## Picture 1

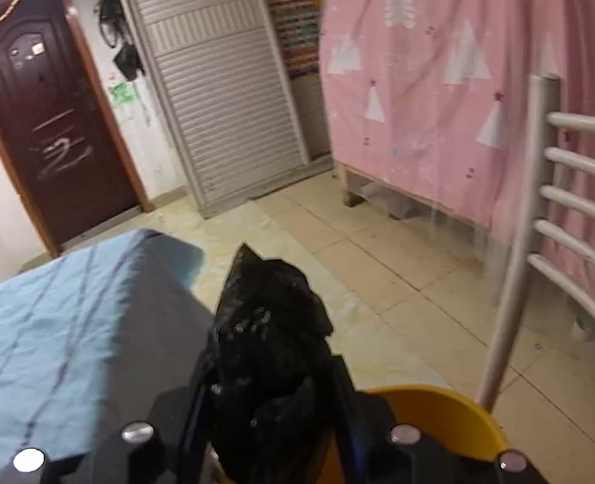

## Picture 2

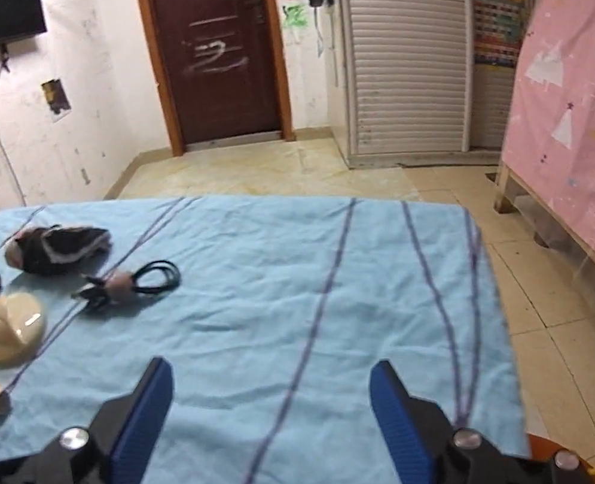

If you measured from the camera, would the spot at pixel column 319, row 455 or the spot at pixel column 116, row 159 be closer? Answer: spot at pixel column 319, row 455
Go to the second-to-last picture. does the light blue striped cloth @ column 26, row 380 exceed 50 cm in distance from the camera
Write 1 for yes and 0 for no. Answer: 0
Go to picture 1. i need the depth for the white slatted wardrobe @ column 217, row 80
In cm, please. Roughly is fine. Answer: 193
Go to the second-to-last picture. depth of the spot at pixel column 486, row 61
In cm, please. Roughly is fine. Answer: 92
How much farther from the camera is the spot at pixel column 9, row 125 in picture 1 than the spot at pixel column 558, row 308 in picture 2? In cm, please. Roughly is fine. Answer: 82
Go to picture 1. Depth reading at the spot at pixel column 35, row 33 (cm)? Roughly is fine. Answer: 182
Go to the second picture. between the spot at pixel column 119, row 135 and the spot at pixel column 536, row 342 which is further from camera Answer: spot at pixel column 119, row 135
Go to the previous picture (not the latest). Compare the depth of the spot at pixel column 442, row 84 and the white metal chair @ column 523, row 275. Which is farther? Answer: spot at pixel column 442, row 84
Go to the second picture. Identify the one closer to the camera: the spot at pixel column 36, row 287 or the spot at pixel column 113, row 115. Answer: spot at pixel column 36, row 287
